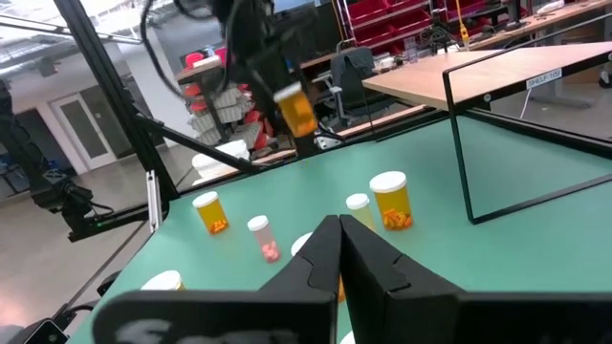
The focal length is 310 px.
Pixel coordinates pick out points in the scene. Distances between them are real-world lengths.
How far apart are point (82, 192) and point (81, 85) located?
13.859 feet

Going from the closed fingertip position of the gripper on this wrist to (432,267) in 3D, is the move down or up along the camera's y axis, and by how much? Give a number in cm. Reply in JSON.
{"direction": "down", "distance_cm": 7.8}

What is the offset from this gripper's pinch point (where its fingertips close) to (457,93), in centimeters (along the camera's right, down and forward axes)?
(15.5, -10.7, 22.9)

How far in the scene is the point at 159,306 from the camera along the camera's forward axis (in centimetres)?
3.4

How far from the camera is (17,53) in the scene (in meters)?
3.749

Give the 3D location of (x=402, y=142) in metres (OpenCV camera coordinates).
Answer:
(0.204, -0.066, 0.666)

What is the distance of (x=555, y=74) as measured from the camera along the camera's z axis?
0.308 m

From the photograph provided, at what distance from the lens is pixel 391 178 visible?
38.6 centimetres

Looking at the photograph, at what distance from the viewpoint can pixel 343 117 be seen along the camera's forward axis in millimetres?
3470

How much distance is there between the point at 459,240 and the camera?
33.9 centimetres

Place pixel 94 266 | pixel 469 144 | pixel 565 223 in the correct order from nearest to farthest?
pixel 565 223, pixel 469 144, pixel 94 266

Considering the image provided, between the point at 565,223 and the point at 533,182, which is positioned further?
the point at 533,182

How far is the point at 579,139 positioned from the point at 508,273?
27.7 cm

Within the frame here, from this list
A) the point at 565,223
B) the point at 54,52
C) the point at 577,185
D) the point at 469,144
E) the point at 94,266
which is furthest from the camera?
the point at 54,52

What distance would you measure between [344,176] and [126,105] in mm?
504

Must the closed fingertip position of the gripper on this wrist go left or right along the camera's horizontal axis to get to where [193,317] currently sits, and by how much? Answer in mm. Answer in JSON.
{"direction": "left", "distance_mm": 24}

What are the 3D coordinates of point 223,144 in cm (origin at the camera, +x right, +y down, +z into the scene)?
(-76.5, -26.1, 280.4)

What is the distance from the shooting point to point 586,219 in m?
0.308

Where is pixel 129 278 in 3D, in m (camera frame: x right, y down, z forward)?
(-0.287, 0.169, 0.493)

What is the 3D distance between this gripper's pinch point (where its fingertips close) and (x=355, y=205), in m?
0.262

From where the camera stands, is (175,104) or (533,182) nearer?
(533,182)

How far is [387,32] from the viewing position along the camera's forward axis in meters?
3.896

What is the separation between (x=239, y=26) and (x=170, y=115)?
4.679m

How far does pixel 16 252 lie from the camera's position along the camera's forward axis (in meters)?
3.477

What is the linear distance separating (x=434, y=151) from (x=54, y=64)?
16.247 ft

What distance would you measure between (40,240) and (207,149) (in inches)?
161.91
